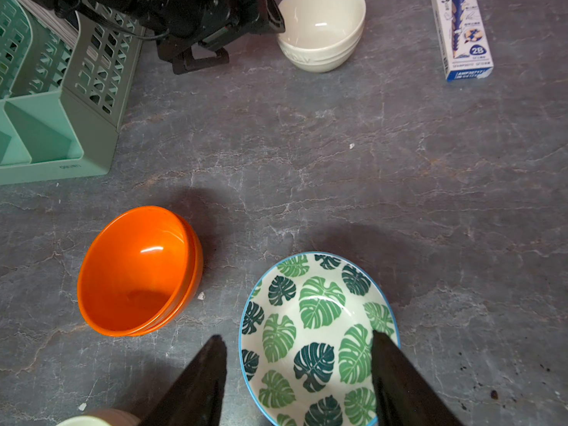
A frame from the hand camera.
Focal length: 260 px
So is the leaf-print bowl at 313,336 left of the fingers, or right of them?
Right.
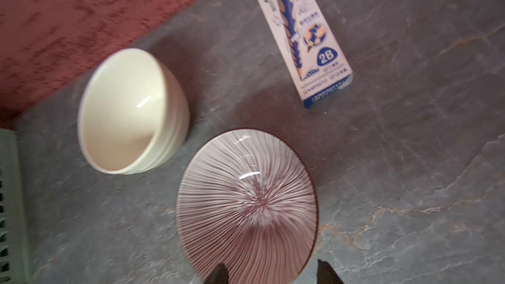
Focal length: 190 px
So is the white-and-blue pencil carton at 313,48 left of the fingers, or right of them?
Right.
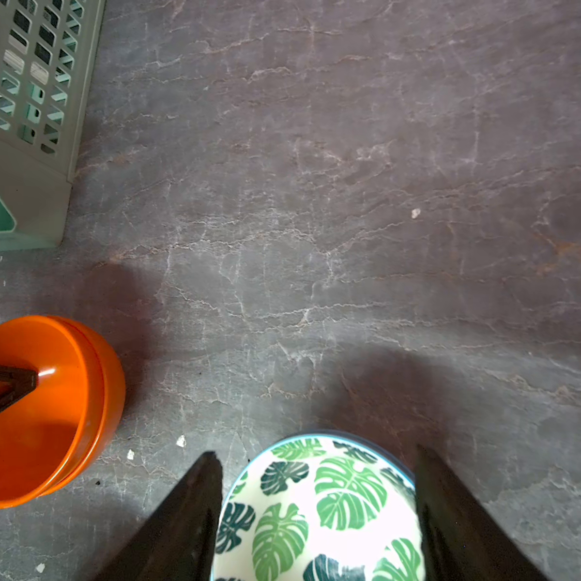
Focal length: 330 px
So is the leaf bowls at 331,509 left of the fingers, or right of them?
Right.
